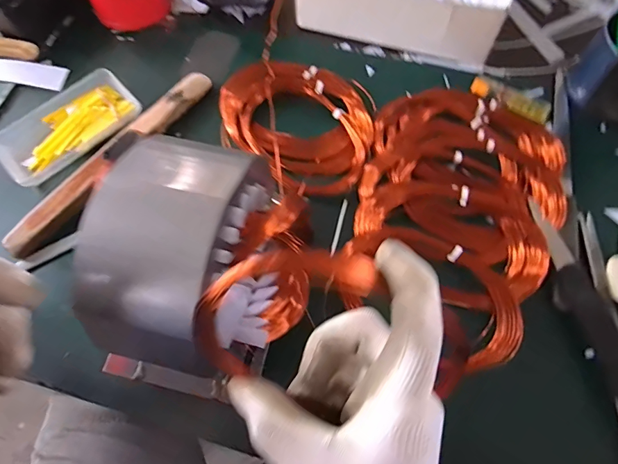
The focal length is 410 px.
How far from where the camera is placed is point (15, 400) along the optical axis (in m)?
1.093

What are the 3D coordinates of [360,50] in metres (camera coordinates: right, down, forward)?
(0.065, -0.230, 0.523)

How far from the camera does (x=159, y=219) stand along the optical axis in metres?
0.233

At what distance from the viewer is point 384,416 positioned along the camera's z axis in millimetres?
175

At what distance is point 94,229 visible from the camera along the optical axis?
221mm

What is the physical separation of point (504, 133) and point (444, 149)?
76 mm

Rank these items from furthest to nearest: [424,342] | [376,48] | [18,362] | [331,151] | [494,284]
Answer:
1. [376,48]
2. [331,151]
3. [494,284]
4. [18,362]
5. [424,342]

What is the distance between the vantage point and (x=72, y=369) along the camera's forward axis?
39.0 cm

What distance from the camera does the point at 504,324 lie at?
366 millimetres

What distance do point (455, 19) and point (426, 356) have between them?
0.415 metres

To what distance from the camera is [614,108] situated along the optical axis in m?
0.436

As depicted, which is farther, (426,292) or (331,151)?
(331,151)

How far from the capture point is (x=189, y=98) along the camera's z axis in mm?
479

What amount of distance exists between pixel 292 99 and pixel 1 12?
35.8cm

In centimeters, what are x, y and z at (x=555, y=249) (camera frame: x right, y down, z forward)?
(23.2, 1.7, 38.9)

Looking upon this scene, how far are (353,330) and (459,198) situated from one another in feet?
0.814

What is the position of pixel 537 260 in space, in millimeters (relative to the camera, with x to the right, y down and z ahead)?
(207, 26, 376)

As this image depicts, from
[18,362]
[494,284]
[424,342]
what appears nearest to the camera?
[424,342]

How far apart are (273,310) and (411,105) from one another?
28.7cm

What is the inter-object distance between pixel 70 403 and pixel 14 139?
0.343 metres

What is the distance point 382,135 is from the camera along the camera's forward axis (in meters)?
0.461

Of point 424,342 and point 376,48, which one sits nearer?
point 424,342

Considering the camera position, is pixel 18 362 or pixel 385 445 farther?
pixel 18 362
